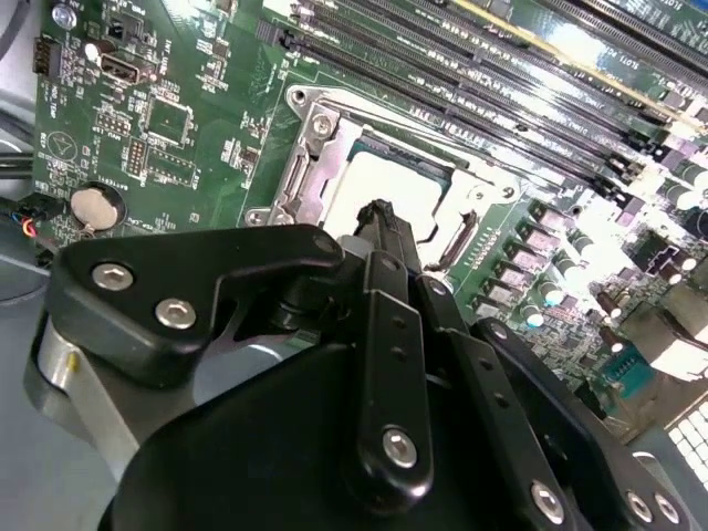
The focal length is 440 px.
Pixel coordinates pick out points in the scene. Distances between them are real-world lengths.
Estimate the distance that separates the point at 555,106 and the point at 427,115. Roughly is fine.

5 centimeters

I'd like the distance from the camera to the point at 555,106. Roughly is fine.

17 centimeters

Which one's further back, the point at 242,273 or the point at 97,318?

the point at 242,273

